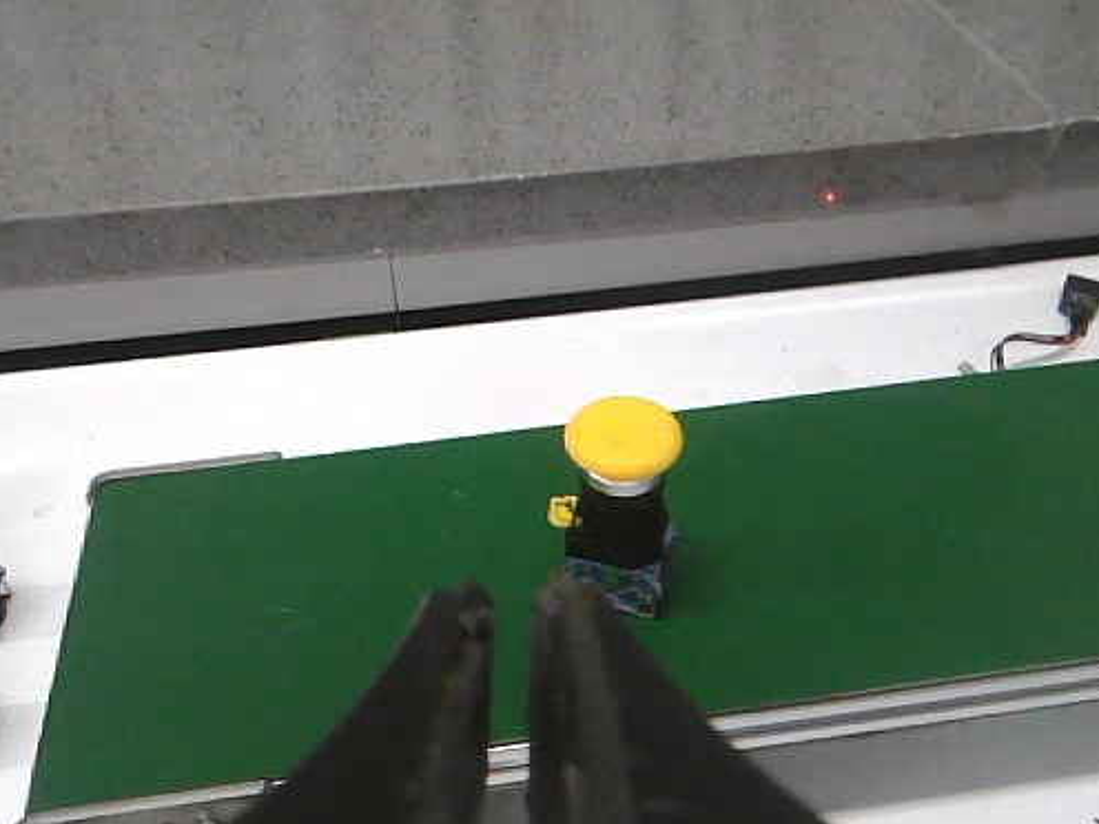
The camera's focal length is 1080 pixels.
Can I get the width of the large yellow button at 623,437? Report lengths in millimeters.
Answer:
The large yellow button at 623,437 has a width of 38 millimeters.
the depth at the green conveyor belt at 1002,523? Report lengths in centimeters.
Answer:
The camera is separated from the green conveyor belt at 1002,523 by 41.2 centimeters.
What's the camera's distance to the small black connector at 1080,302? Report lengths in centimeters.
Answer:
In this image, the depth of the small black connector at 1080,302 is roughly 61.8 centimeters.
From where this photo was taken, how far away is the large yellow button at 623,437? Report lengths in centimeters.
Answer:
The large yellow button at 623,437 lies at roughly 35.2 centimeters from the camera.
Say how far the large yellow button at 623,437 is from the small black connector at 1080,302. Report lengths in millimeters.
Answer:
The straight-line distance between the large yellow button at 623,437 and the small black connector at 1080,302 is 394 millimeters.
